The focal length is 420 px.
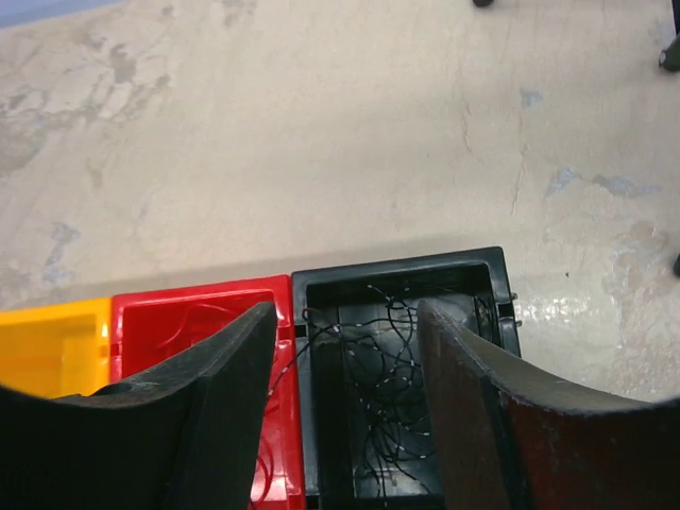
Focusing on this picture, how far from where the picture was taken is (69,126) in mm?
404

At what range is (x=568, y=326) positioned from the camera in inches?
11.08

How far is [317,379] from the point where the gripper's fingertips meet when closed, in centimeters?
10.4

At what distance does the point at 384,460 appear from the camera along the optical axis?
0.934 ft

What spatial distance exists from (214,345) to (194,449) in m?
0.030

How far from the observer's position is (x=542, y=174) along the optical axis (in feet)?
1.001

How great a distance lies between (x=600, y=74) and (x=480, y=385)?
1.080ft

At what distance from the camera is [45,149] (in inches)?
15.92

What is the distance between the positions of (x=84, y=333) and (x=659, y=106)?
0.482m

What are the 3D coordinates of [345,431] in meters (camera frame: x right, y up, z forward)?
(-0.002, -0.116, 0.283)

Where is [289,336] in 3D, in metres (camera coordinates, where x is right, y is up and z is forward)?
(-0.033, -0.042, 0.237)

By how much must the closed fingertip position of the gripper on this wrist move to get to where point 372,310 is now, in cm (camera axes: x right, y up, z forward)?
(1.9, -1.8, 15.7)

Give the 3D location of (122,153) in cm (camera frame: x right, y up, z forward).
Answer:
(-20.9, 10.0, 38.4)

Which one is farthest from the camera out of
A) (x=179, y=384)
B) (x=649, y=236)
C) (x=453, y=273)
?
(x=649, y=236)

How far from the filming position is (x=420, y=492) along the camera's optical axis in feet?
0.907

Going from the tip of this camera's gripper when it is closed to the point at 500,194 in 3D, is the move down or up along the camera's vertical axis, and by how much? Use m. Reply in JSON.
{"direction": "up", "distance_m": 0.067}

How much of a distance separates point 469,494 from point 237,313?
0.646ft

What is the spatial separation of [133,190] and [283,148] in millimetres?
144

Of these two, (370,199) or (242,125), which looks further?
(242,125)

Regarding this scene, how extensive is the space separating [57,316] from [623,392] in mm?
372

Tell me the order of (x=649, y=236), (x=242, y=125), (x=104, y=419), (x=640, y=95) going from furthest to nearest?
(x=242, y=125) > (x=640, y=95) > (x=649, y=236) > (x=104, y=419)

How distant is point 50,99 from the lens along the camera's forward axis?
1.367 feet

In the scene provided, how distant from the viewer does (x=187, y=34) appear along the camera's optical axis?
0.399 meters

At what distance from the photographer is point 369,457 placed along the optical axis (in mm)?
287

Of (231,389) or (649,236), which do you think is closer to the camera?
(231,389)

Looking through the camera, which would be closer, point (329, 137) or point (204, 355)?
point (204, 355)

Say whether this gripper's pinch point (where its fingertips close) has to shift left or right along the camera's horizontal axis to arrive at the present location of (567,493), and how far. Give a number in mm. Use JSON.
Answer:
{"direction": "right", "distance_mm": 30}
